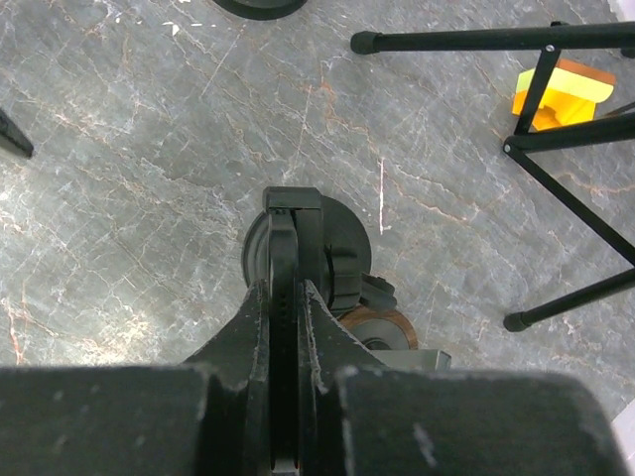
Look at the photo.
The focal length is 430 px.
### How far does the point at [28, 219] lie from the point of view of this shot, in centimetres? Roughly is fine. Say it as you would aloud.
Thirty-one centimetres

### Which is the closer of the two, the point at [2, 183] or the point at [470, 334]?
The point at [2, 183]

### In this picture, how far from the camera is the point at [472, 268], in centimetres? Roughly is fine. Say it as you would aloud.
Forty-three centimetres

